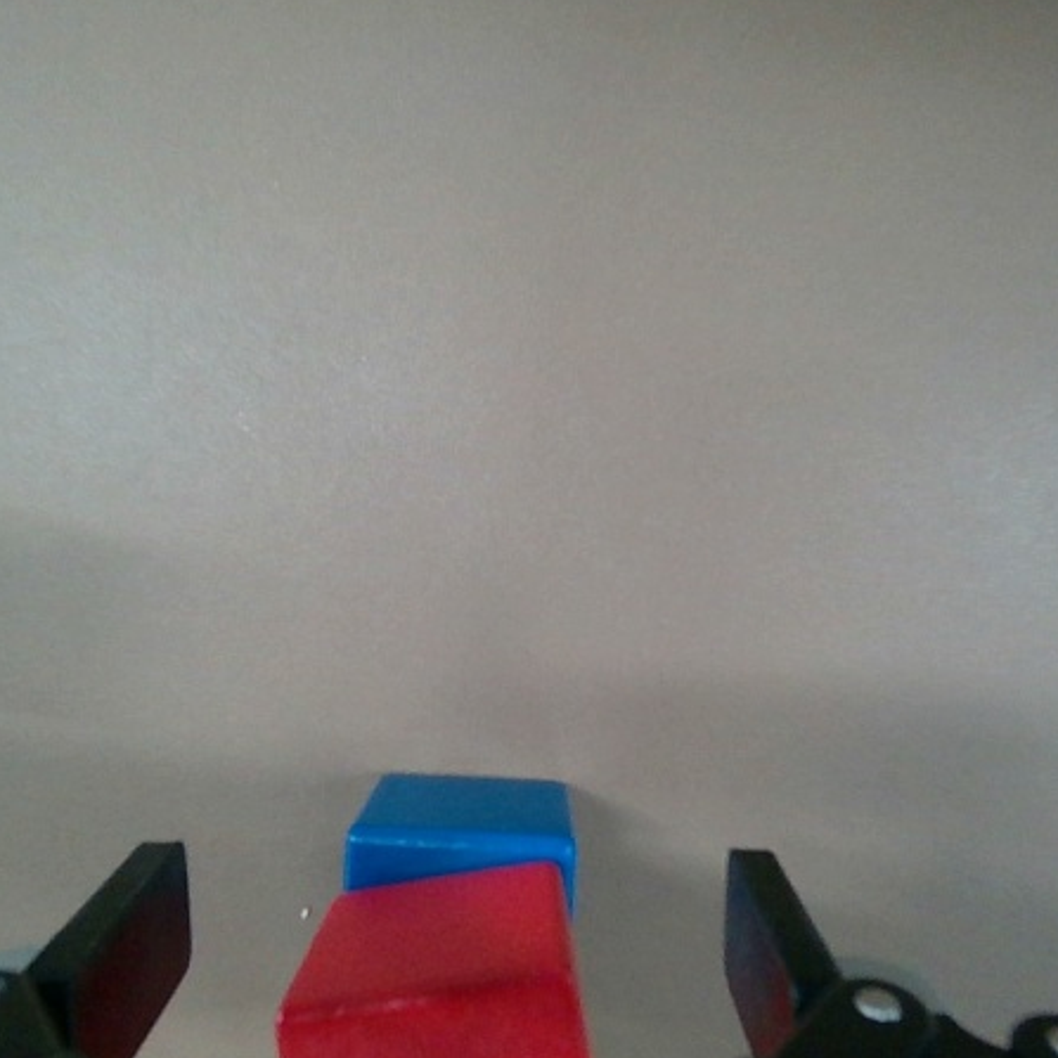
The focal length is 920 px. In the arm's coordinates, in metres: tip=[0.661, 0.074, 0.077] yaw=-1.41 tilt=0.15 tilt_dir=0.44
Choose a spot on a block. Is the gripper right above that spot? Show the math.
Block: at (434, 995)
Where the gripper would land: (484, 810)
Gap right in the picture ~ -0.004 m
Gap up in the picture ~ -0.013 m
Picture right, in the arm's axes = (cos(yaw), sin(yaw)) = (cos(-1.41), sin(-1.41)) = (0.160, -0.987)
Picture up, in the arm's axes = (-sin(yaw), cos(yaw)) = (0.987, 0.160)
Move = gap right * picture right + gap up * picture up = -0.004 * (0.160, -0.987) + (-0.013) * (0.987, 0.160) = (-0.013, 0.002) m
Target = tip + move = (0.661, 0.074) + (-0.013, 0.002) = (0.648, 0.076) m
Distance to move = sqrt((-0.013)**2 + 0.002**2) = 0.013 m
Lined up (within 0.02 m)? 0.013 < 0.02, so yes
